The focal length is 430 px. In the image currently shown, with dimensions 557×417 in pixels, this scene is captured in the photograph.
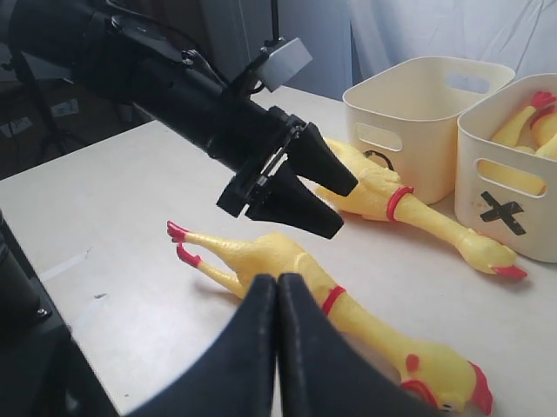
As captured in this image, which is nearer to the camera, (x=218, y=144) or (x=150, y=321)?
(x=218, y=144)

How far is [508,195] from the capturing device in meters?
0.490

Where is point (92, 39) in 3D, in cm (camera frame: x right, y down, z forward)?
(-12.8, -10.5, 30.1)

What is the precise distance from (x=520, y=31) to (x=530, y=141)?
0.905 ft

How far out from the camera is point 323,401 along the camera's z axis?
0.202ft

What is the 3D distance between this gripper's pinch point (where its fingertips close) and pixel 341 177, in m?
0.239

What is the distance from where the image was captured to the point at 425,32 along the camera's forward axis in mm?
953

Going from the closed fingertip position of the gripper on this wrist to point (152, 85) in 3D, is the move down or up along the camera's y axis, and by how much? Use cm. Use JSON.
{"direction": "up", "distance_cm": 11.1}

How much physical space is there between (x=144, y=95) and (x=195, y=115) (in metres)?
0.041

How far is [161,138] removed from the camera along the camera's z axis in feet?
3.130

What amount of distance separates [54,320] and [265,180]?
0.358m

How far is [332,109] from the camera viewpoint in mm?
964

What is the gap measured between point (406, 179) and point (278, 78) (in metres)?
0.356

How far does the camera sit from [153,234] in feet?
2.145

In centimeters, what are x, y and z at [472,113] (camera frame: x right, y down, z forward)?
(25.0, -9.9, 55.3)

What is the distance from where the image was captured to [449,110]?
75.6 centimetres

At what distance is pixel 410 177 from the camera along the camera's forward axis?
1.970ft

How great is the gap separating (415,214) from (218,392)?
1.687ft

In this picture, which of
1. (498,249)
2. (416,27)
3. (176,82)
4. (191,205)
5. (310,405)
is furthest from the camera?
(416,27)

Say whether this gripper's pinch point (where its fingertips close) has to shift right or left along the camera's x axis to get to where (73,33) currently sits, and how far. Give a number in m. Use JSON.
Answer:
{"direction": "left", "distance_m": 0.142}

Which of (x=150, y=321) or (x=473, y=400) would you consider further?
(x=150, y=321)

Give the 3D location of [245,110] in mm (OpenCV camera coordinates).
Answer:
(-23, -59, 319)

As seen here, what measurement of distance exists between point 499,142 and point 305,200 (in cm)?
40.1

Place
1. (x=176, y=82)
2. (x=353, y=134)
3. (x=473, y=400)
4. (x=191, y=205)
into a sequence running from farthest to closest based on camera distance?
(x=191, y=205) → (x=353, y=134) → (x=473, y=400) → (x=176, y=82)

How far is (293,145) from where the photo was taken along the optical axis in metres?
0.333

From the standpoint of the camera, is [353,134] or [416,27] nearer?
[353,134]

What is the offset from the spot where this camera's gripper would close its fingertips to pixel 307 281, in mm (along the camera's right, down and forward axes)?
(30, 59, 316)
